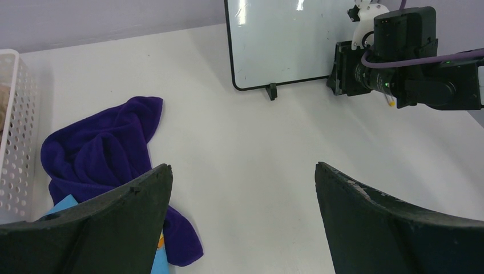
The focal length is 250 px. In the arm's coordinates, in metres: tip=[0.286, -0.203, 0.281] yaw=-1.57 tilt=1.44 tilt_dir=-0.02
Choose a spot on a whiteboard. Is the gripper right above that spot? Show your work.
Whiteboard: at (286, 32)
Spot straight below the gripper: (224, 242)
Gap right in the image ≈ 0.101 m
Gap up in the image ≈ 0.358 m
Image right, in the arm's axes = (cos(yaw), sin(yaw)) = (cos(-1.57), sin(-1.57)) = (0.001, -1.000)
Image up, in the arm's axes = (-sin(yaw), cos(yaw)) = (1.000, 0.001)
Move = gap right · image right + gap up · image up = 0.101 · (0.001, -1.000) + 0.358 · (1.000, 0.001) = (0.358, -0.101) m
Target = tip + move = (0.286, -0.203) + (0.358, -0.101) = (0.644, -0.304) m
Distance to move = √(0.358² + (-0.101)²) = 0.372 m
Lined up (within 0.02 m)? 0.372 ≥ 0.02, so no
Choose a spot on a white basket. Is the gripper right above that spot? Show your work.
White basket: at (19, 137)
Spot straight below the gripper: (224, 242)
Gap right in the image ≈ -0.316 m
Gap up in the image ≈ 0.135 m
Image right, in the arm's axes = (cos(yaw), sin(yaw)) = (cos(-1.57), sin(-1.57)) = (0.001, -1.000)
Image up, in the arm's axes = (-sin(yaw), cos(yaw)) = (1.000, 0.001)
Move = gap right · image right + gap up · image up = -0.316 · (0.001, -1.000) + 0.135 · (1.000, 0.001) = (0.135, 0.316) m
Target = tip + move = (0.286, -0.203) + (0.135, 0.316) = (0.421, 0.113) m
Distance to move = √(0.135² + 0.316²) = 0.344 m
Lined up (within 0.02 m)? 0.344 ≥ 0.02, so no
